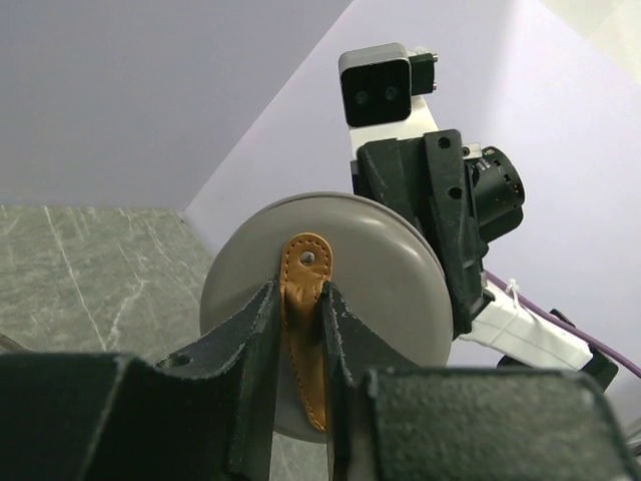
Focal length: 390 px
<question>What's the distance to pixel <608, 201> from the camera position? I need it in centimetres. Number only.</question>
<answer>75.2</answer>
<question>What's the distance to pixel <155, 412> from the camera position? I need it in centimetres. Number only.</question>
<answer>4.3</answer>
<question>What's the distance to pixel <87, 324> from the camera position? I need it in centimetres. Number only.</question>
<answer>55.8</answer>
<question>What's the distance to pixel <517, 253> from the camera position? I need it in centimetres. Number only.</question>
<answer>81.0</answer>
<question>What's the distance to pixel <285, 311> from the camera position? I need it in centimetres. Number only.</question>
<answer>14.3</answer>
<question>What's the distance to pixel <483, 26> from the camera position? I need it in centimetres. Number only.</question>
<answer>79.2</answer>
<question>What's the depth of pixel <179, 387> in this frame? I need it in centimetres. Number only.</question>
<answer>4.3</answer>
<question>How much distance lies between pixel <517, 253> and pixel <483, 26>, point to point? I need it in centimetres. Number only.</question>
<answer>46.9</answer>
